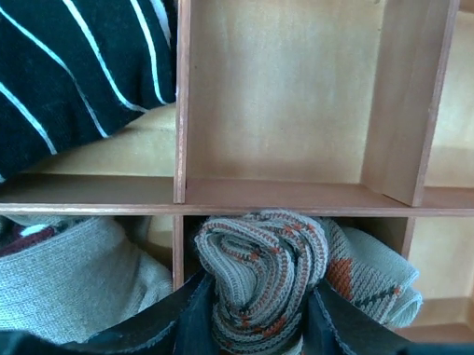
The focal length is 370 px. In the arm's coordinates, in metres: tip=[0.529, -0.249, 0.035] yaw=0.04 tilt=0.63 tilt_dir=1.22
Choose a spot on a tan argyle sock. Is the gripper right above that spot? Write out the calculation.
Tan argyle sock: pixel (261, 252)
Spot straight below the gripper: (263, 269)
Error right in the picture ~ -0.006 m
Error up in the picture ~ 0.017 m
Picture right, in the arm's axes = (cos(yaw), sin(yaw)) = (cos(0.04), sin(0.04)) = (0.999, 0.040)
Picture up, in the arm's axes = (-sin(yaw), cos(yaw)) = (-0.040, 0.999)
Move = error right * picture right + error up * picture up = -0.006 * (0.999, 0.040) + 0.017 * (-0.040, 0.999) = (-0.007, 0.017) m
New position = tip + move = (0.529, -0.249) + (-0.007, 0.017) = (0.522, -0.232) m
Length of the move = sqrt((-0.007)**2 + 0.017**2) = 0.018 m
Lined up (within 0.02 m)? 0.018 < 0.02, so yes
